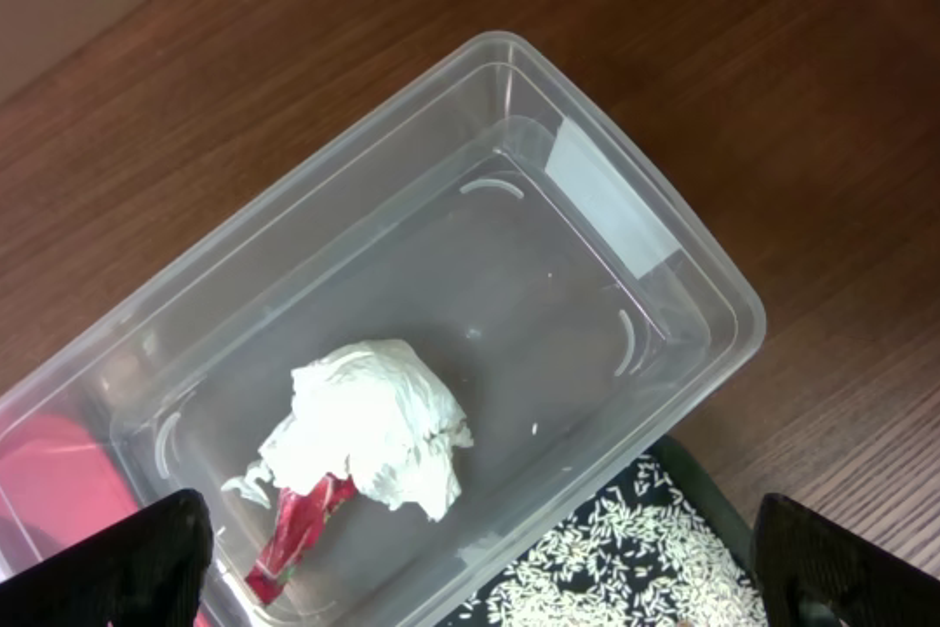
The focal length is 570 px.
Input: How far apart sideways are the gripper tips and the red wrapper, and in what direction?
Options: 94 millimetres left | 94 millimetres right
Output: 94 millimetres left
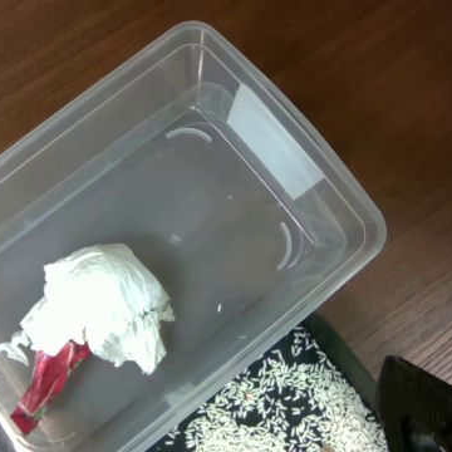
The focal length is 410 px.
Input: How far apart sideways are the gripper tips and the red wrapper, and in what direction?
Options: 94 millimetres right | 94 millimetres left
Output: 94 millimetres left
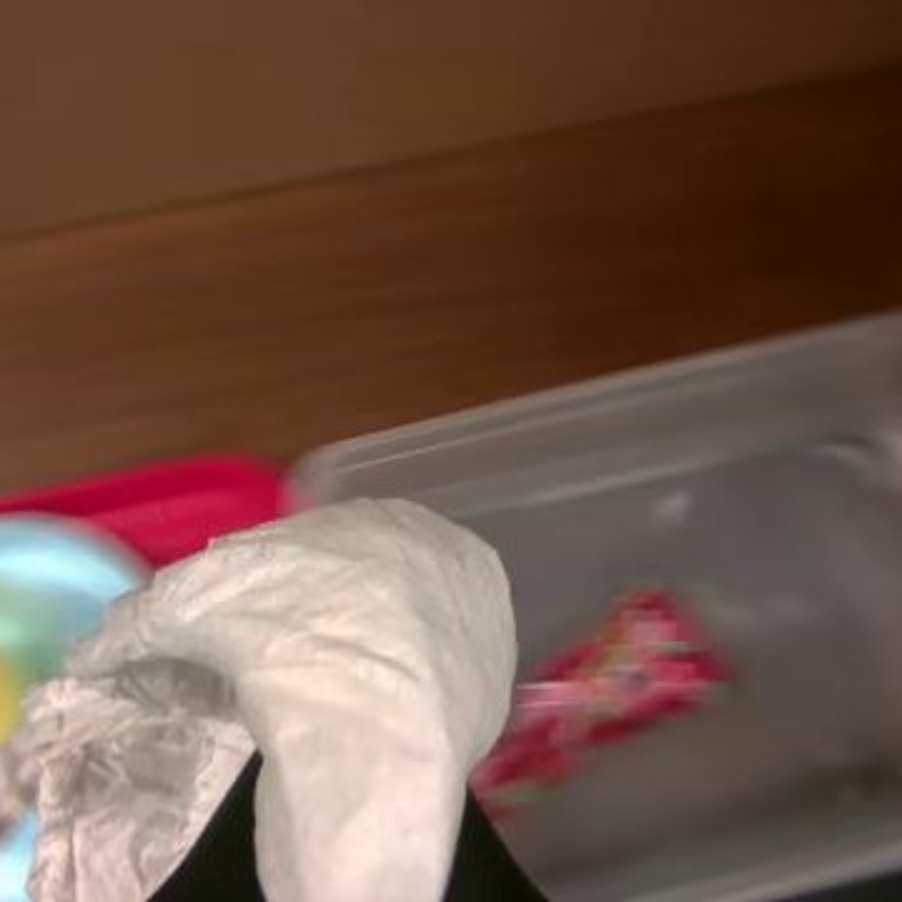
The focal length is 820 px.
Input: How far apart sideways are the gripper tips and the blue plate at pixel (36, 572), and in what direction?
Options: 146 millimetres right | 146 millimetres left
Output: 146 millimetres left
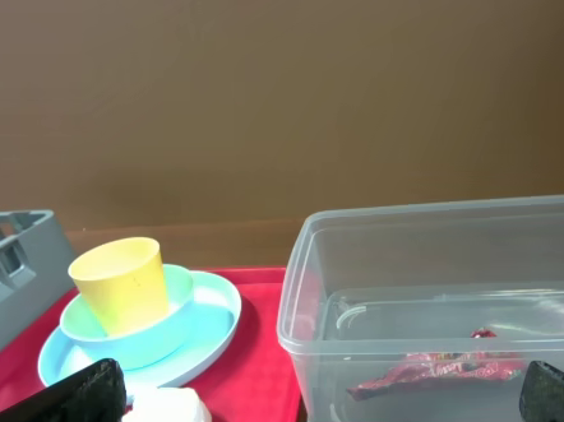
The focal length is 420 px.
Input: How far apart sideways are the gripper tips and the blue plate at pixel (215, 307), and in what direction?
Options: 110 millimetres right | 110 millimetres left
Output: 110 millimetres left
